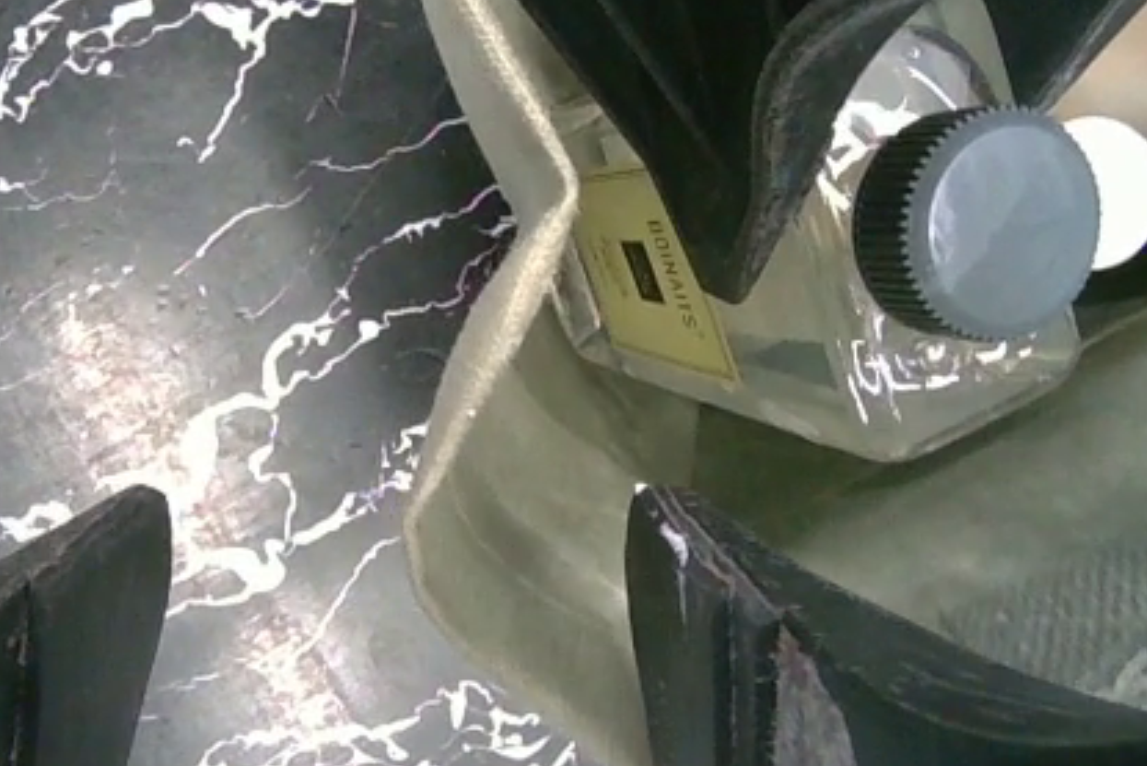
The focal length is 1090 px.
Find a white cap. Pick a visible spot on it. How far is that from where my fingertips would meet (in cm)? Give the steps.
Where the fingertips would meet: pixel (398, 503), depth: about 14.9 cm
White cap: pixel (1129, 175), depth: about 21.4 cm
Ahead = object depth - fingertip depth = 21.4 - 14.9 = 6.5 cm
Right of the fingertips: about 14.2 cm
Down from the fingertips: about -5.8 cm
Total distance = sqrt(ahead^2 + right^2 + down^2) = sqrt(6.5^2 + 14.2^2 + (-5.8)^2) = 16.7 cm
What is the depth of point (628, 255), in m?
0.241
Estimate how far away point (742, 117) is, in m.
0.153
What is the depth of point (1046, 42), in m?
0.172
